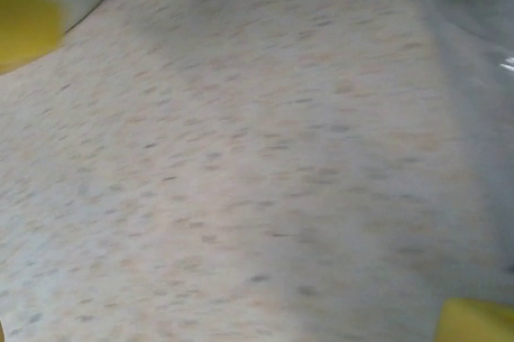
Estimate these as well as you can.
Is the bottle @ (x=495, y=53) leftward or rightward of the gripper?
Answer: Right.
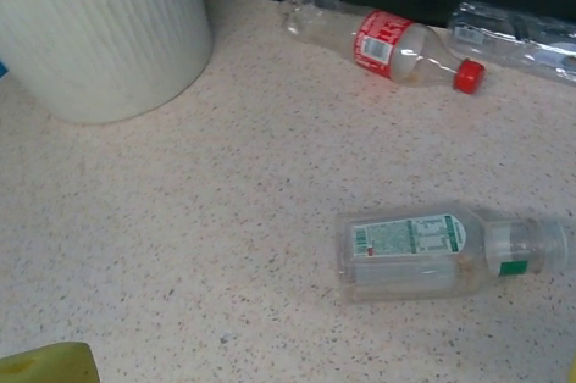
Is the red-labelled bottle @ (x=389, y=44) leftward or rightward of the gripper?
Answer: Right.
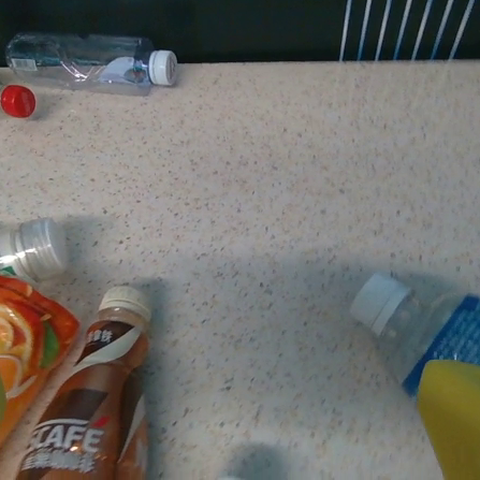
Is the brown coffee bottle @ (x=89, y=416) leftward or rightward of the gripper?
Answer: Left.
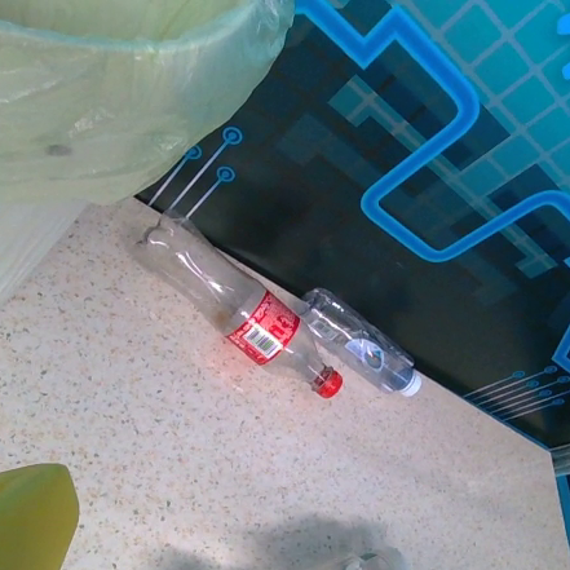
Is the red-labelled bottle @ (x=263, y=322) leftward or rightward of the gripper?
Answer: Left.
